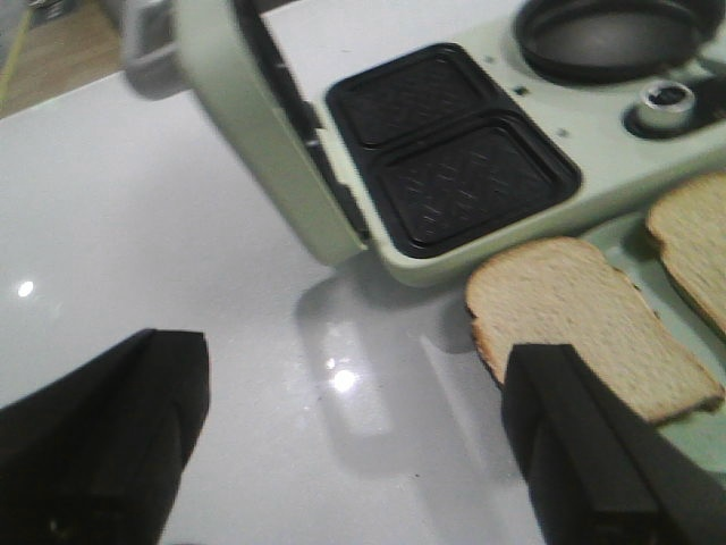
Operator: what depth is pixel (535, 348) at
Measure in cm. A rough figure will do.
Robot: 11
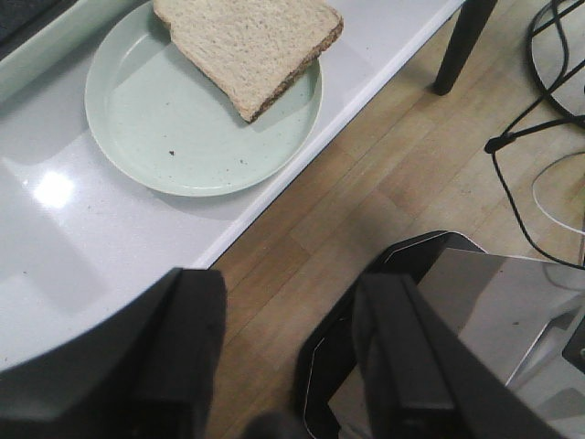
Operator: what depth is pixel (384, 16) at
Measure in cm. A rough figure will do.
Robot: 39
